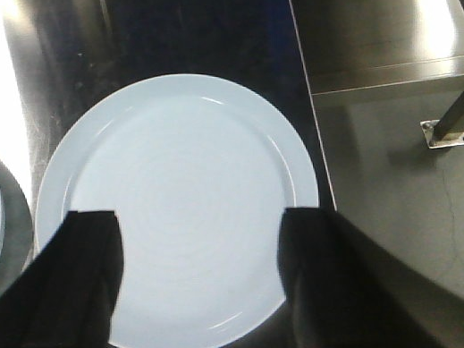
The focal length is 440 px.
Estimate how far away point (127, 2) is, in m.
0.404
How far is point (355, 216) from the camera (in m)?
1.073
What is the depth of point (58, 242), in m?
0.094
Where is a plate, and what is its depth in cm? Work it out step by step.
Location: (198, 165)
Edges: (97, 103), (267, 317)
Size in pixels = sqrt((267 - 97)**2 + (317 - 103)**2) = 273 px
Physical size ~ 18.4 cm
Depth = focal length * physical size / size in pixels = 440 * 18.4 / 273 = 29.7 cm
